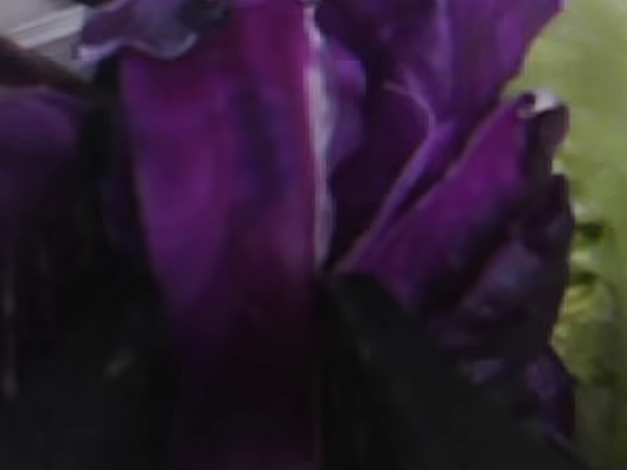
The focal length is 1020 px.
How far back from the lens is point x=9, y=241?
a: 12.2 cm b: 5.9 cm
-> a
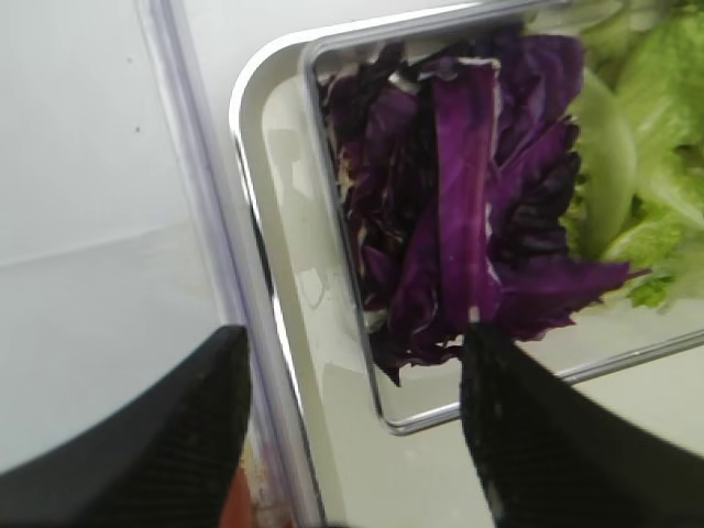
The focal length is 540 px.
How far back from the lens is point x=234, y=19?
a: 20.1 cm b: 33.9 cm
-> a
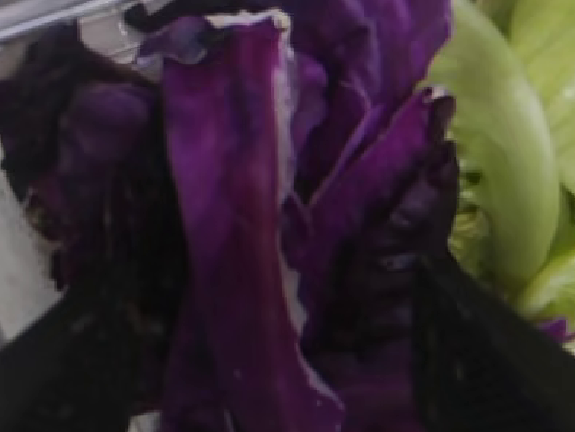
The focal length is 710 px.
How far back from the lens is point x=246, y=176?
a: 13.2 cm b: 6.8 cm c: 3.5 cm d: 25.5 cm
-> a
